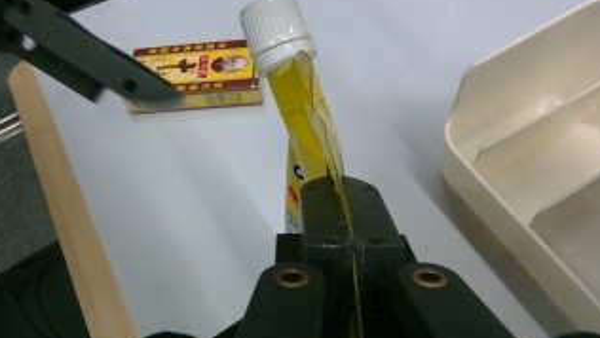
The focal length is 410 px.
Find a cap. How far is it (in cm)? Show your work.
Pixel: (278, 27)
Opposite edges: (246, 43), (305, 21)
Size in the image = sqrt((305 - 246)^2 + (43 - 21)^2) = 63 px
Physical size: about 1.6 cm
Distance from the camera = focal length * physical size / size in the image = 410 * 1.6 / 63 = 10.4 cm
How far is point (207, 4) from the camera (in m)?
0.44
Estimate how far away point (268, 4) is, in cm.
10.2
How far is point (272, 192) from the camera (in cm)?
32.1
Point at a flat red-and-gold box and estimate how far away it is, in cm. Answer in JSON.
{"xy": [196, 75], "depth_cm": 35.7}
